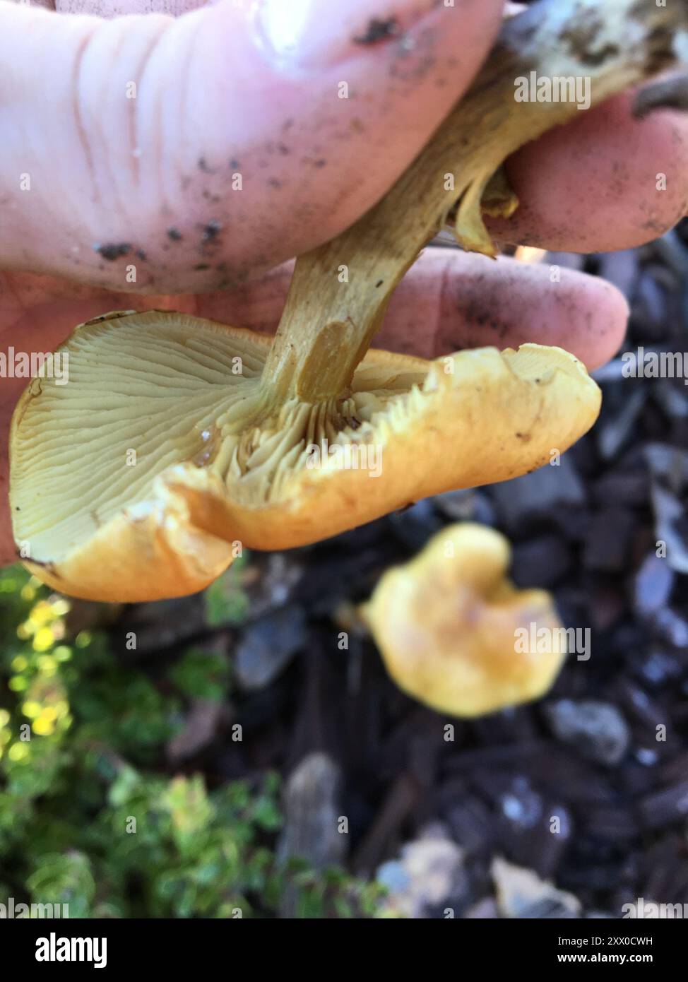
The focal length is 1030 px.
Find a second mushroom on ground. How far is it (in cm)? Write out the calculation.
Pixel: (465, 626)
Opposite edges: (388, 569), (548, 689)
Apparent span = √((548 - 388)² + (689 - 569)²) = 200 px
Real span ≈ 5.3 cm
Distance from the camera = focal length × real span / apparent span = 1030 × 5.3 / 200 = 27.3 cm
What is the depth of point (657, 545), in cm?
29.1
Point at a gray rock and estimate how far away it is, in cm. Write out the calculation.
Pixel: (590, 729)
Opposite edges: (547, 705), (627, 748)
Apparent span = √((627 - 547)² + (748 - 705)²) = 91 px
Real span ≈ 2.4 cm
Distance from the camera = focal length × real span / apparent span = 1030 × 2.4 / 91 = 27.2 cm
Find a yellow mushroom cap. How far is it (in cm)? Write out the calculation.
Pixel: (246, 453)
Opposite edges: (10, 483), (599, 400)
Apparent span = √((599 - 10)² + (483 - 400)²) = 595 px
Real span ≈ 8.0 cm
Distance from the camera = focal length × real span / apparent span = 1030 × 8.0 / 595 = 13.8 cm
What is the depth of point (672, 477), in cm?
30.0
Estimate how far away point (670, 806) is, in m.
0.265
